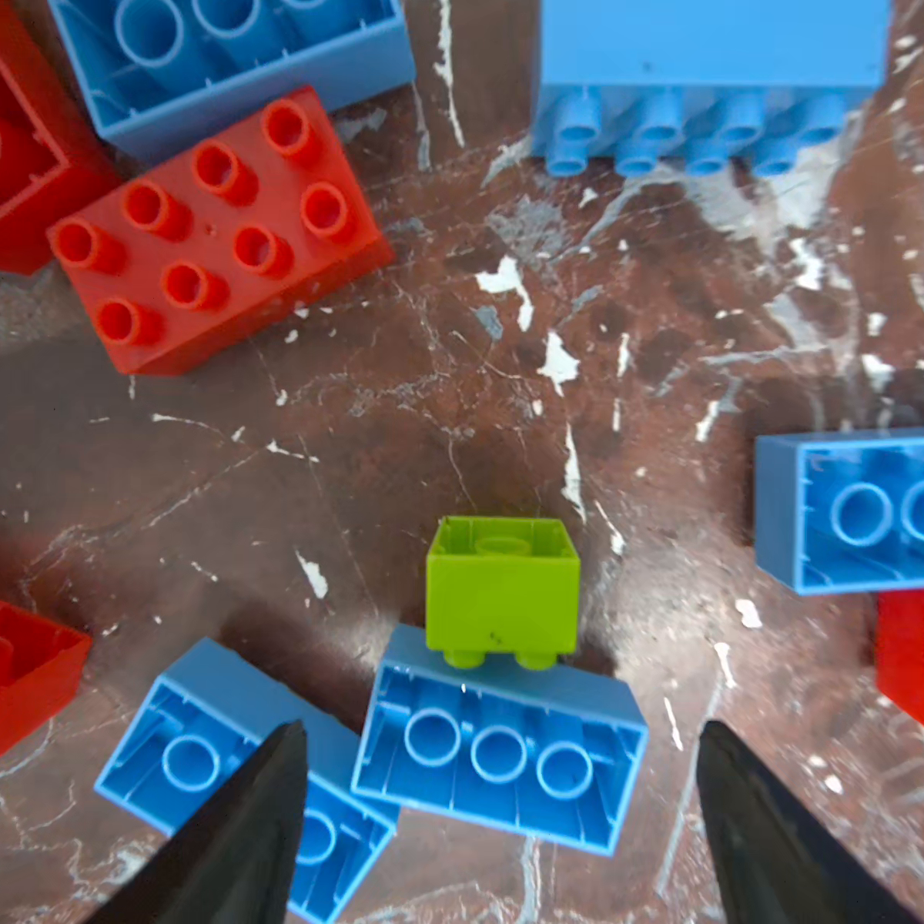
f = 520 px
Question: Estimate how much forward motion is left before the fingertips draw level with the blue brick seen at <532, 776>. Tell me briefly.
Answer: Close to 2.1 cm.

Question: As seen by the hand camera, should the hand move up or down to line up on the small lime green brick seen at <501, 591>? Answer in a sentence.
Answer: Move the hand up.

Question: distance left right from fingers to the blue brick seen at <532, 776>? Tell me briefly.
Answer: Approximately 0.9 cm to the right.

